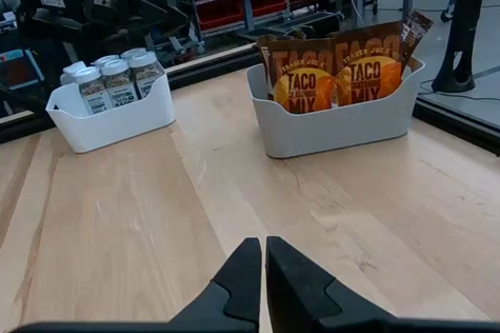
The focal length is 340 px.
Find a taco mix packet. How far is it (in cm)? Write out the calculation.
Pixel: (339, 70)
Edge pixels: (266, 77), (410, 55)
Size in the image = √((410 - 266)² + (77 - 55)²) = 146 px
Actual size ≈ 16.1 cm
Depth = focal length × actual size / size in the image = 340 × 16.1 / 146 = 37.5 cm
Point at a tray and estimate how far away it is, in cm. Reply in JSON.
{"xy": [370, 121], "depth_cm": 39.3}
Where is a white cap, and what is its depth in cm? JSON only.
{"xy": [86, 74], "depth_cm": 52.9}
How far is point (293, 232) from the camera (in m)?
0.32
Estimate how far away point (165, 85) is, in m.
0.55
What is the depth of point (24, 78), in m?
2.40
